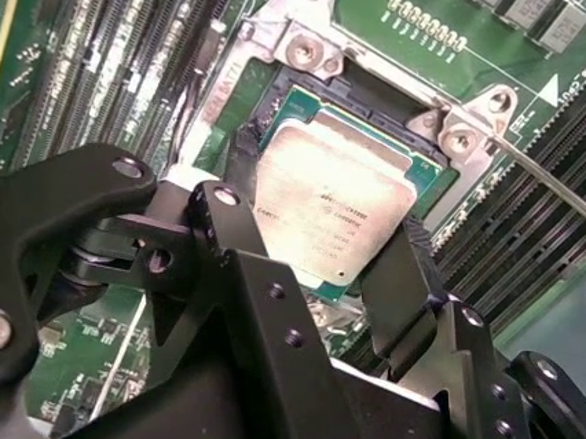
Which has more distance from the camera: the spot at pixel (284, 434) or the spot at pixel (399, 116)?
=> The spot at pixel (399, 116)
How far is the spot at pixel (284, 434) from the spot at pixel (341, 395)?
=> Roughly 1.3 cm
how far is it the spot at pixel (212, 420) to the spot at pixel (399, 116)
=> Roughly 9.9 cm
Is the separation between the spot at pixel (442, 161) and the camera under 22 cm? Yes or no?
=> Yes
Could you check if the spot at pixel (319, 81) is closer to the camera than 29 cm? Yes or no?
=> Yes
